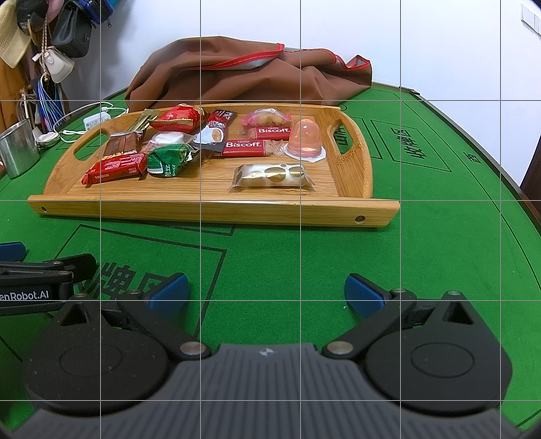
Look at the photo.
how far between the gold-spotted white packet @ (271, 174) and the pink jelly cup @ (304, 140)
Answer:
about 0.073 m
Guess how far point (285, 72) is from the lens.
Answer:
about 0.341 m
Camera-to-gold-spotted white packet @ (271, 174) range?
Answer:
about 0.212 m
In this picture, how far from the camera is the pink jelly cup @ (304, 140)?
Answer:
about 0.256 m
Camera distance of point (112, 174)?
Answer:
about 0.229 m
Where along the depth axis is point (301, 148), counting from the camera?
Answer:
about 0.261 m
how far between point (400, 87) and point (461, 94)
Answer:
about 0.268 m
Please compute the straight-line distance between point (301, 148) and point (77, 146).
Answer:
about 0.290 m
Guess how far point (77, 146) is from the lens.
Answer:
about 0.259 m
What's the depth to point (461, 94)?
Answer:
about 0.626 m
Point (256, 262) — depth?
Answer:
about 0.173 m
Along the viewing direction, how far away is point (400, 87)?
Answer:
about 0.664 m
